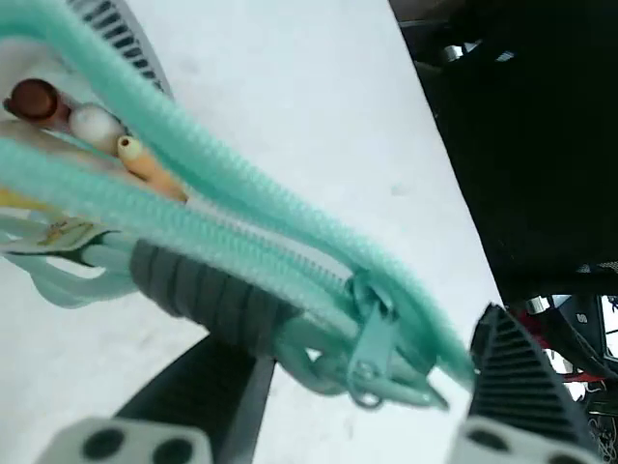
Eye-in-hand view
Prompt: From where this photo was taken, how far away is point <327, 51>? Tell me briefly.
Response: 0.409 m, roughly.

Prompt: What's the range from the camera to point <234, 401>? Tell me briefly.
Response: Maybe 0.088 m.

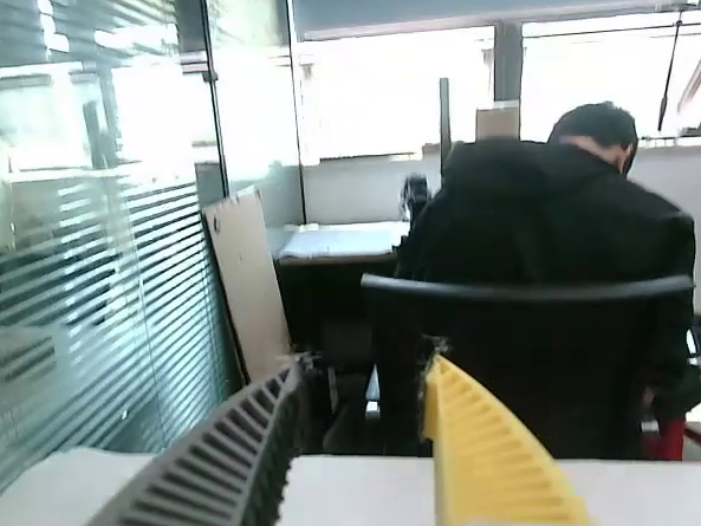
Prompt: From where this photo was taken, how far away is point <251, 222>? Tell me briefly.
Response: 1.435 m, roughly.

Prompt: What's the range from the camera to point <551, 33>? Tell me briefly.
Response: Maybe 2.125 m.

